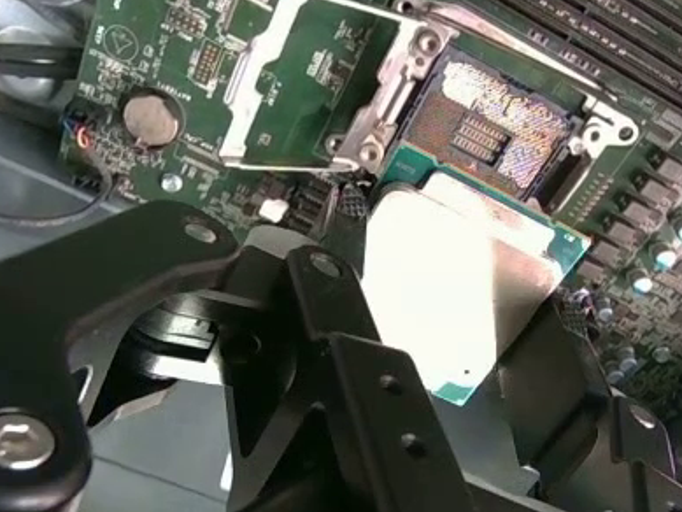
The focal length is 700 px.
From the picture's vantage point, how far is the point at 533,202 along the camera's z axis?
0.896 ft

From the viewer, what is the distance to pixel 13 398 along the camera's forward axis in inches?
2.73

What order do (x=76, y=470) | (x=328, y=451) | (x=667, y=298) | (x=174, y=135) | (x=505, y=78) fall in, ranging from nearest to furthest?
(x=76, y=470) → (x=328, y=451) → (x=505, y=78) → (x=174, y=135) → (x=667, y=298)

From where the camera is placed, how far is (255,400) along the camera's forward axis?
0.113 m

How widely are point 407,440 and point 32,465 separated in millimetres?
40

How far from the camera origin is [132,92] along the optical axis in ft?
0.876

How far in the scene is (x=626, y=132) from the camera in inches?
10.09

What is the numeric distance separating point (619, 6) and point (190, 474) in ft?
0.670

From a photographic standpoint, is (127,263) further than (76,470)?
Yes

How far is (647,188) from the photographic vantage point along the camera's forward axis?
0.856ft

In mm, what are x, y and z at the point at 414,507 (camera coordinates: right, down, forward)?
(8, 26, 70)

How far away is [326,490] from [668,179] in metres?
0.229

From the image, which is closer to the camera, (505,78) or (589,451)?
(589,451)

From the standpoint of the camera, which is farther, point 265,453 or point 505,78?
point 505,78

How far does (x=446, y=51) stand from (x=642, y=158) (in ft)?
0.287

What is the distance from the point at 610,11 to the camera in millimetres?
233

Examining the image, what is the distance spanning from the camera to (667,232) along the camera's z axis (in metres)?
0.276

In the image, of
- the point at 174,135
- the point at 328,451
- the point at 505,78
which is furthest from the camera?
the point at 174,135

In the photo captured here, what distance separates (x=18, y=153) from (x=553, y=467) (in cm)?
24.6

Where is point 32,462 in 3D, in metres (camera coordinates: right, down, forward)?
(-0.028, 0.019, 0.064)

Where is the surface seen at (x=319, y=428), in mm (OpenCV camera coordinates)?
(-3, 23, 90)

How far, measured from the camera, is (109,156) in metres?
0.285

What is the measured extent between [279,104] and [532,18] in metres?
0.095
